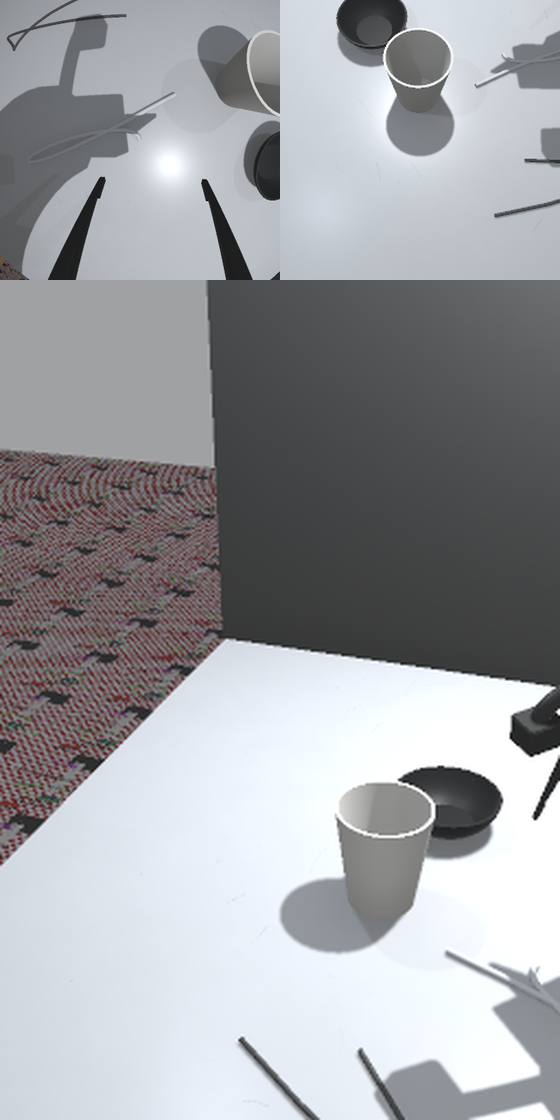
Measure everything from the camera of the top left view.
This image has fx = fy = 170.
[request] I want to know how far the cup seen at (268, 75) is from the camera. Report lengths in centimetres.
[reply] 17.5
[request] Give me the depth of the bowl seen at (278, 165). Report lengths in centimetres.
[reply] 23.1
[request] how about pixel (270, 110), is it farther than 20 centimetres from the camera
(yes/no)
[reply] no
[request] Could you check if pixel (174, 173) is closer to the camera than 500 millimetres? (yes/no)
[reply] yes
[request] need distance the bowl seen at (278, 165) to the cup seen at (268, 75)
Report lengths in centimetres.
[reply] 15.9
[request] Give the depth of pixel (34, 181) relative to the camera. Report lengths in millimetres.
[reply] 243
